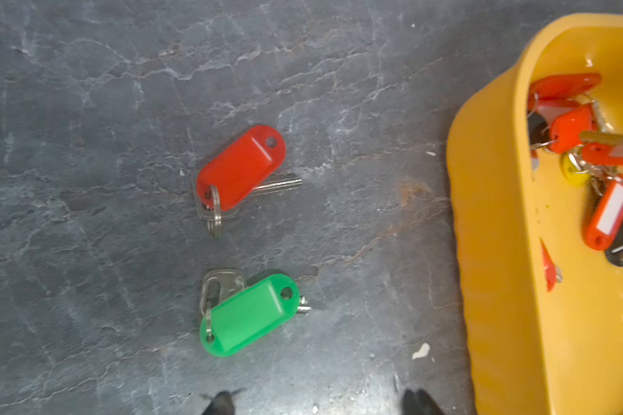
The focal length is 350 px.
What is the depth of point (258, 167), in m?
0.172
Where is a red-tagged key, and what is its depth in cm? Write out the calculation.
Position in the image: (237, 170)
Edges: (202, 202), (279, 133)
Span in pixels = sqrt((279 - 202)^2 + (202 - 133)^2) = 103 px
Actual span: about 4.9 cm
Distance = focal length * actual span / span in pixels = 350 * 4.9 / 103 = 16.7 cm
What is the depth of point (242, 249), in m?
0.171
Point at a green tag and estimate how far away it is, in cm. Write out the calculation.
Position in the image: (262, 307)
Edges: (236, 293), (262, 336)
Span in pixels = sqrt((262 - 236)^2 + (336 - 293)^2) = 50 px
Actual span: about 2.3 cm
Distance = focal length * actual span / span in pixels = 350 * 2.3 / 50 = 16.1 cm
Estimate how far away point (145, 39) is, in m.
0.165
